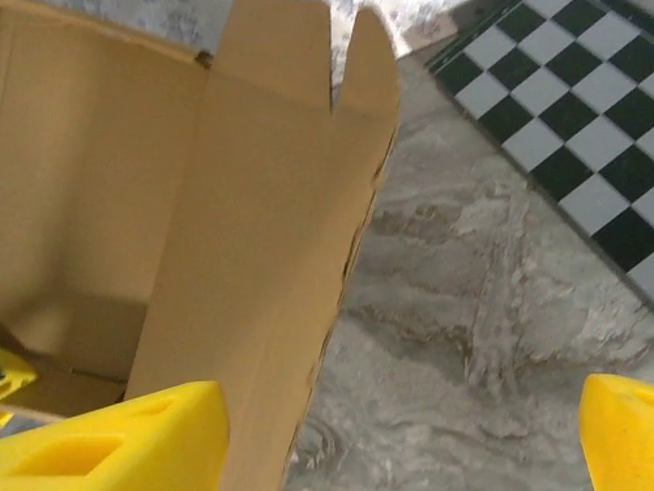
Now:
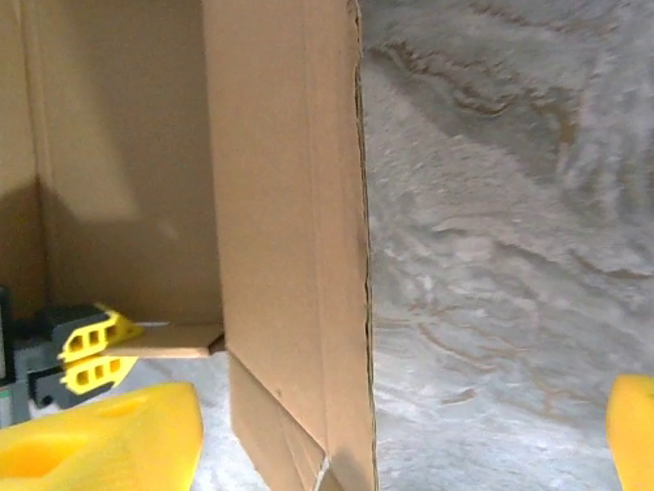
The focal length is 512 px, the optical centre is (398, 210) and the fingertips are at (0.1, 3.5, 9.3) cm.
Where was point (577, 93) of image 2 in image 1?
[470, 328]
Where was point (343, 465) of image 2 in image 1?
out of view
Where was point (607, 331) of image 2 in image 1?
[508, 480]
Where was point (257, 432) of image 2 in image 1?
out of view
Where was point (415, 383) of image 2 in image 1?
out of view
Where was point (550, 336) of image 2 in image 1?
out of view
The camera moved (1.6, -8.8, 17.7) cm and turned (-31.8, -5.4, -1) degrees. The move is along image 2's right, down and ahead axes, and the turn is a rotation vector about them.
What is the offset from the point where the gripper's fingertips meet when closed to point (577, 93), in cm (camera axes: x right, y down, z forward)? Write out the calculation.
In image 1: (470, 328)
Lens distortion: small
With the camera's turn undone = (470, 328) rotated by (31.8, 5.4, 1) degrees = (525, 37)
Disparity in y = 37 - 93 = -56 px
Pixels from centre = 37 - 210 = -173 px
Depth = (focal length · move down - pixels from centre · move ahead) / disparity = (512 · (-8.8) - (-173) · 17.7) / (-56) = (-4505.6 - (-3062.1)) / (-56) = -1443.5 / (-56) = 25.8 cm
Right of the camera = (x - centre x) · depth / focal length = (577 - 398) · 25.8 / 512 = 9.0 cm
Down from the camera = (y - centre y) · depth / focal length = (93 - 210) · 25.8 / 512 = -5.9 cm
From the fingertips = (right, down, depth) - fingertips = (9.0, -5.9, 25.8) - (0.1, 3.5, 9.3) = (8.9, -9.4, 16.5) cm
Between the fingers? no
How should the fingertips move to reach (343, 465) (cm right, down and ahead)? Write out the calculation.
In image 1: out of view, so can't triangulate
Depth by eye ≈ 18.5 cm
Right of the camera = (x - centre x) · depth / focal length = (343 - 398) · 18.5 / 512 = -2.0 cm
Down from the camera = (y - centre y) · depth / focal length = (465 - 210) · 18.5 / 512 = 9.2 cm
From the fingertips = (right, down, depth) - fingertips = (-2.0, 9.2, 18.5) - (0.1, 3.5, 9.3) = (-2.1, 5.7, 9.2) cm
Between the fingers? no
